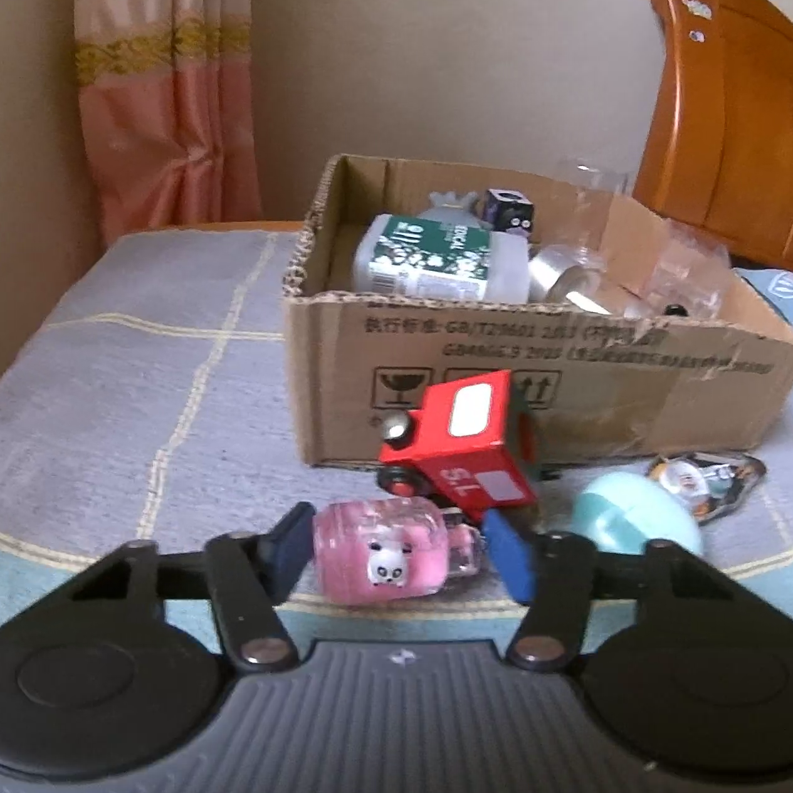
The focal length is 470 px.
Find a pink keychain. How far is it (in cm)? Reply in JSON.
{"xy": [377, 551], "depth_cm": 12.8}
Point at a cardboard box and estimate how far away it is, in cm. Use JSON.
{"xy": [611, 387], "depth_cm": 16.9}
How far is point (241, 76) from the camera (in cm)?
51.3
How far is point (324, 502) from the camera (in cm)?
17.4
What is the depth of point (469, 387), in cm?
13.7
